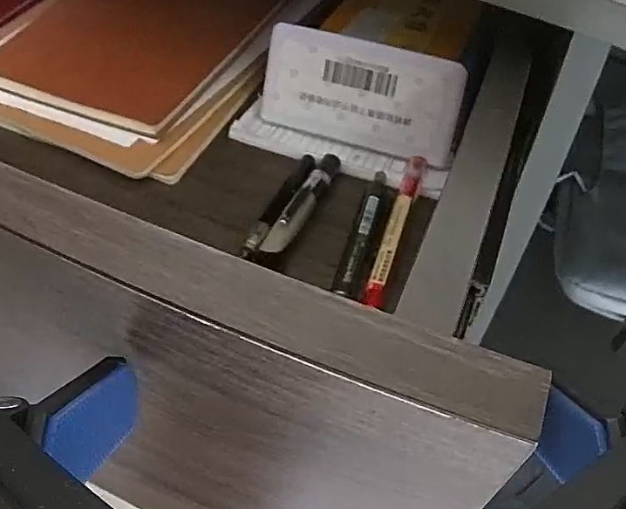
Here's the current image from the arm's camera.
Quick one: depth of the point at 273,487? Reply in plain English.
About 0.158 metres from the camera.

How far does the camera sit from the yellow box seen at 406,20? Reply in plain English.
That's 0.360 metres.

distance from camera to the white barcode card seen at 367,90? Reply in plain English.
Looks like 0.298 metres.

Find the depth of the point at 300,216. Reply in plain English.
It's about 0.310 metres away.

